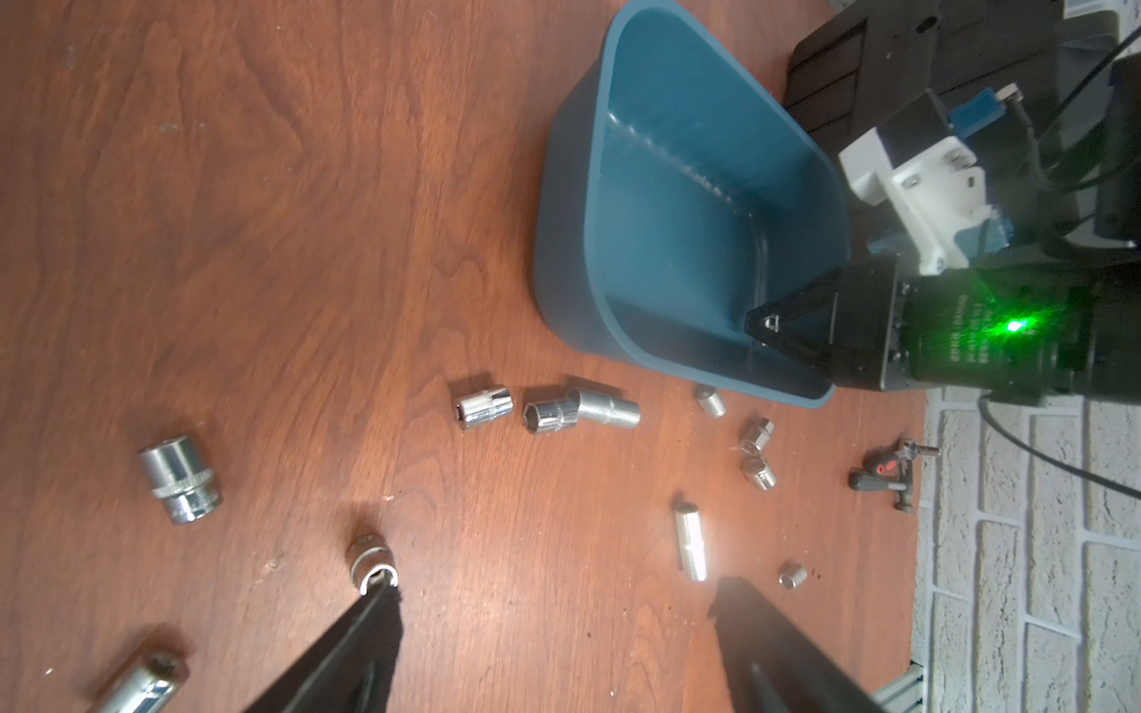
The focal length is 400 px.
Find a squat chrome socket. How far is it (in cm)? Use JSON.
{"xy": [180, 476], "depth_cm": 13.2}
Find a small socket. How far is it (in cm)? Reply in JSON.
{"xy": [715, 409], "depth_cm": 29.5}
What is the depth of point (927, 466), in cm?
63.4
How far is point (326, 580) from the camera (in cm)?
16.5
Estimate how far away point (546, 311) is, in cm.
21.1
